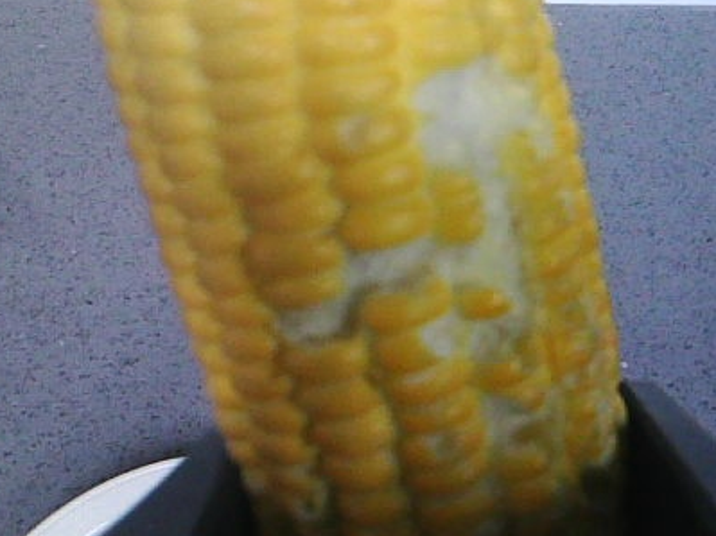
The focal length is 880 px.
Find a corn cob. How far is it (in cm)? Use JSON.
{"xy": [334, 70], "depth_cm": 7.5}
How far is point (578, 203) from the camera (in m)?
0.090
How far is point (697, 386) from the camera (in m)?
0.433
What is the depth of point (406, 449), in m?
0.085
